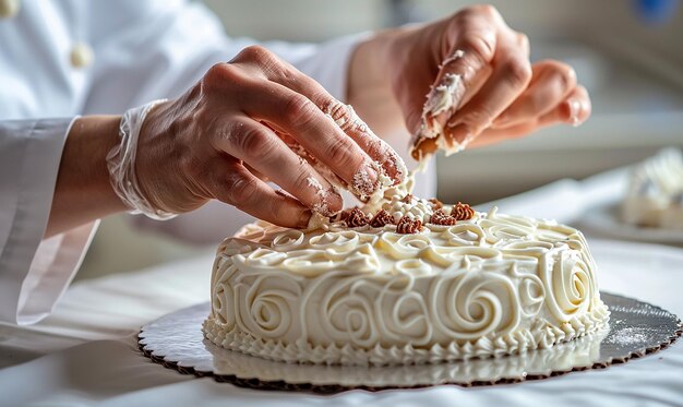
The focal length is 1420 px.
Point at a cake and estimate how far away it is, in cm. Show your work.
Location: (403, 287)
Endpoints: (213, 294), (596, 280)
Span in the image = sqrt((596 - 213)^2 + (294 - 280)^2) = 383 px
Actual span ≈ 21.5 cm
Depth = focal length * actual span / span in the image = 1420 * 21.5 / 383 = 79.7 cm
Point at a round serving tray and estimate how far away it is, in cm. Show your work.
Location: (488, 371)
Endpoints: (152, 358), (680, 332)
Span in the image = sqrt((680 - 152)^2 + (358 - 332)^2) = 529 px
Actual span ≈ 28.9 cm
Depth = focal length * actual span / span in the image = 1420 * 28.9 / 529 = 77.6 cm
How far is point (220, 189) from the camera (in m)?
0.83
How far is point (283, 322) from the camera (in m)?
0.80
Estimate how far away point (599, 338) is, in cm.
81.4
